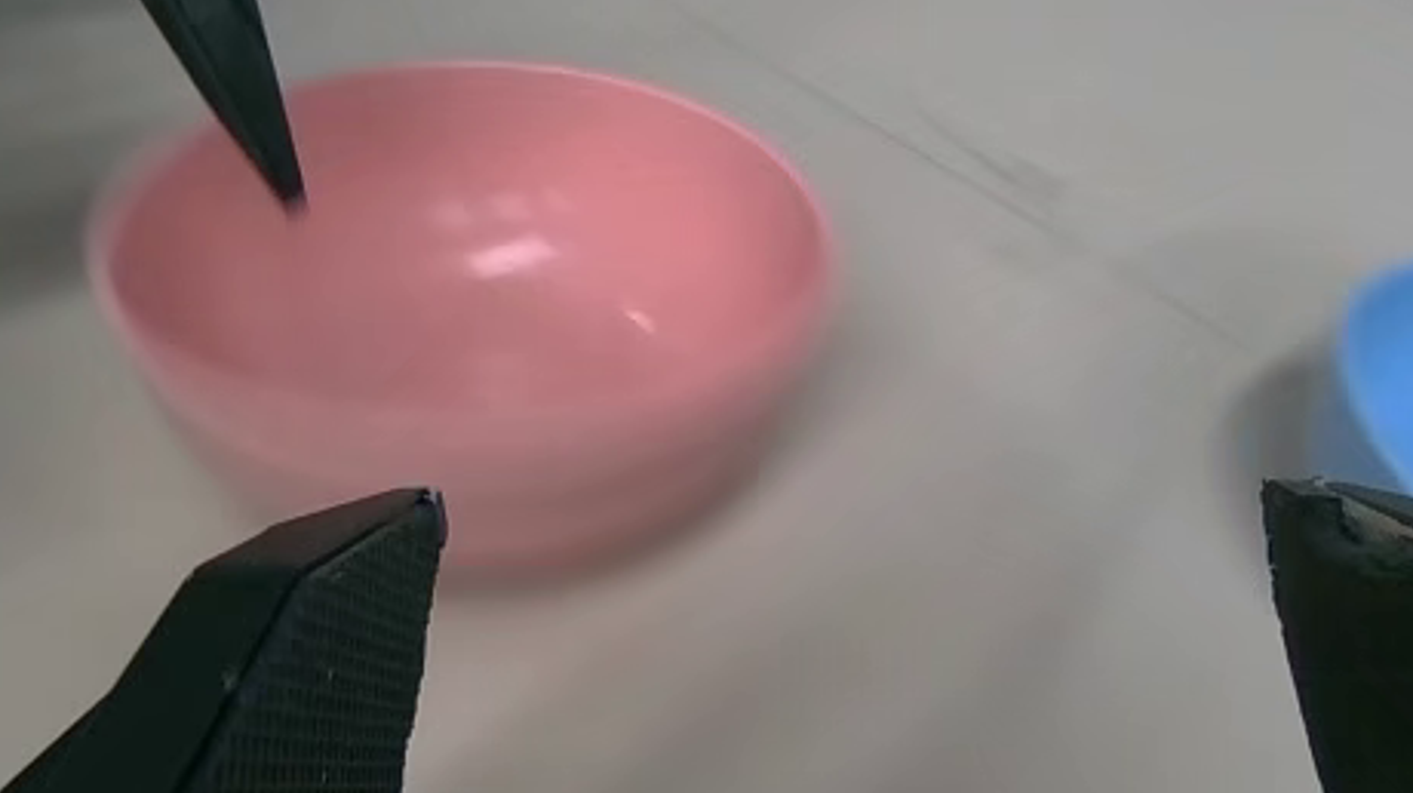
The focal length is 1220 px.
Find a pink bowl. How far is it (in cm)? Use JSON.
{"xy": [545, 299], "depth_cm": 28.4}
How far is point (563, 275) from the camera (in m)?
0.287
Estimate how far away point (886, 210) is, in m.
0.363
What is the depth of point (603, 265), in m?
0.289
